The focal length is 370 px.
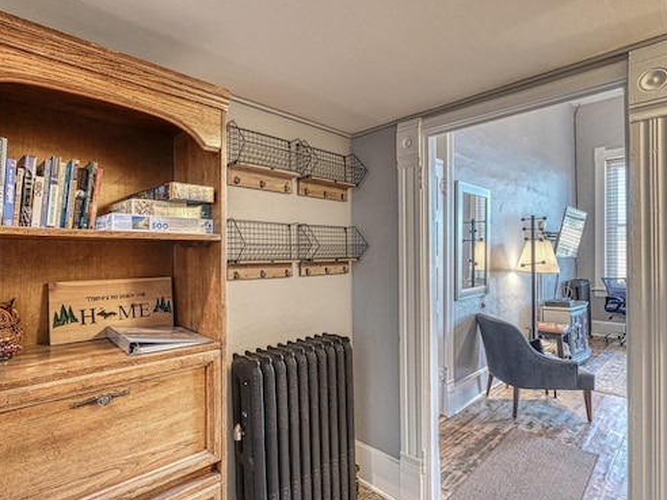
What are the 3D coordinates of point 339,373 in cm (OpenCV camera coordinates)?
(2, 66, 200)

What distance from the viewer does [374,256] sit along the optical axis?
2.34 m

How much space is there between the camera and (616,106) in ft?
19.8

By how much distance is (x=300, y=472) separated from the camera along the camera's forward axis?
1787mm

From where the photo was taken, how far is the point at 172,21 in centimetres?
116

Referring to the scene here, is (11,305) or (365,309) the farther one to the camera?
(365,309)

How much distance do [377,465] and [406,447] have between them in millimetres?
268

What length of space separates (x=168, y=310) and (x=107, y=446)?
1.77 feet

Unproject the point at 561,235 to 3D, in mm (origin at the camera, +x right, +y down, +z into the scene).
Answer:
(3149, -215, 5465)

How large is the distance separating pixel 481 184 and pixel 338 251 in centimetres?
218

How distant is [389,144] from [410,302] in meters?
0.94

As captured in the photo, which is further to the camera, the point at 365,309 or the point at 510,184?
the point at 510,184

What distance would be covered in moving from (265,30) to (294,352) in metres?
1.40

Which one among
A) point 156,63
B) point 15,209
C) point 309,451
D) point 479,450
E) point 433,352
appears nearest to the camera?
point 15,209

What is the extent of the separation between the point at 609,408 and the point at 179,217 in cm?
414

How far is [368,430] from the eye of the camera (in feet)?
7.81

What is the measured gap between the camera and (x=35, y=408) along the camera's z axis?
3.05 ft

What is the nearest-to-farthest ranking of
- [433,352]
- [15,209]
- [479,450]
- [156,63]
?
[15,209], [156,63], [433,352], [479,450]

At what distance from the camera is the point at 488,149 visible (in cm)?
392

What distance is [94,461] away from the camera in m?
1.04

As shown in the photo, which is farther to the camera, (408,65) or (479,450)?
(479,450)

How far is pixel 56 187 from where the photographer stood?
103 centimetres

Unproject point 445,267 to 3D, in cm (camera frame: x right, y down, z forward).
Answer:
(95, 15, 332)
